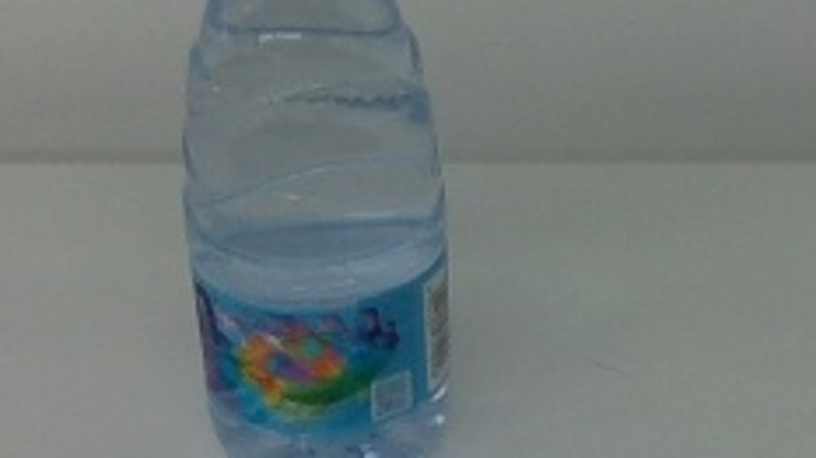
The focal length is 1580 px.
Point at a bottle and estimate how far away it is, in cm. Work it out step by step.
Position in the image: (309, 141)
Endpoints: (185, 165), (434, 155)
Apparent size = sqrt((434 - 185)**2 + (165 - 155)**2) = 249 px
True size ~ 5.9 cm
Distance = focal length * true size / apparent size = 1580 * 5.9 / 249 = 37.4 cm
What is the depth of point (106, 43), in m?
0.623
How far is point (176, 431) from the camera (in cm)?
45.0
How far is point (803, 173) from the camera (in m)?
0.603
